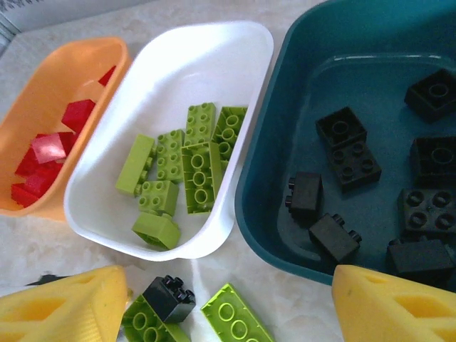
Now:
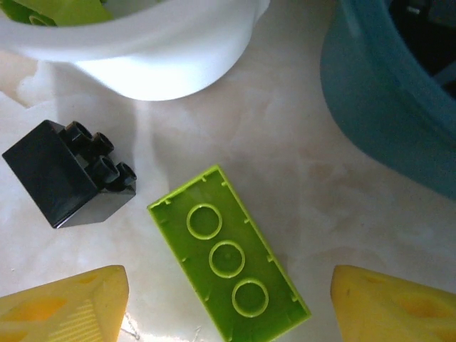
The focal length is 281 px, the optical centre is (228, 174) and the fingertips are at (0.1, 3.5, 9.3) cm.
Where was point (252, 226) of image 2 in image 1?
[247, 310]
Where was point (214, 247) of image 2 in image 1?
[232, 324]
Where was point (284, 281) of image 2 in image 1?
[266, 337]
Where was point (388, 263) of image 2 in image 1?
[325, 321]
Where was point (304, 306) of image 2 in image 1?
out of view
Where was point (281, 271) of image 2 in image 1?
[264, 332]
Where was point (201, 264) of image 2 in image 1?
[227, 334]
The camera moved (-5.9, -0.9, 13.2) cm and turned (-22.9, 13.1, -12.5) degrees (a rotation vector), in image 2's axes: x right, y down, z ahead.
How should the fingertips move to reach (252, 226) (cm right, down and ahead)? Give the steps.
In image 1: (247, 310)
Lens distortion: small
Corrected for the turn = (247, 310) rotated by (22.9, -13.1, 12.5) degrees = (167, 184)
Parallax in x = 167 - 252 = -85 px
Pixels from centre = 167 - 228 = -61 px
Depth = (focal length × move right - pixels from centre × move ahead) / parallax = (281 × (-5.9) - (-61) × 13.2) / (-85) = (-1657.9 - (-805.2)) / (-85) = -852.7 / (-85) = 10.0 cm
Right of the camera = (x - centre x) × depth / focal length = (252 - 228) × 10.0 / 281 = 0.9 cm
Down from the camera = (y - centre y) × depth / focal length = (226 - 174) × 10.0 / 281 = 1.9 cm
From the fingertips = (right, down, depth) - fingertips = (0.9, 1.9, 10.0) - (0.1, 3.5, 9.3) = (0.8, -1.6, 0.7) cm
Is that point where the fingertips would close? maybe
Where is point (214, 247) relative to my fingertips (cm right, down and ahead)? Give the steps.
In image 1: (232, 324)
Lens distortion: small
Corrected for the turn = (232, 324) rotated by (22.9, -13.1, 12.5) degrees = (151, 193)
Parallax in x = 151 - 214 = -63 px
Pixels from centre = 151 - 228 = -77 px
Depth = (focal length × move right - pixels from centre × move ahead) / parallax = (281 × (-5.9) - (-77) × 13.2) / (-63) = (-1657.9 - (-1016.4)) / (-63) = -641.5 / (-63) = 10.2 cm
Right of the camera = (x - centre x) × depth / focal length = (214 - 228) × 10.2 / 281 = -0.5 cm
Down from the camera = (y - centre y) × depth / focal length = (247 - 174) × 10.2 / 281 = 2.6 cm
From the fingertips = (right, down, depth) - fingertips = (-0.5, 2.6, 10.2) - (0.1, 3.5, 9.3) = (-0.6, -0.9, 0.9) cm
Is that point where the fingertips would close? maybe
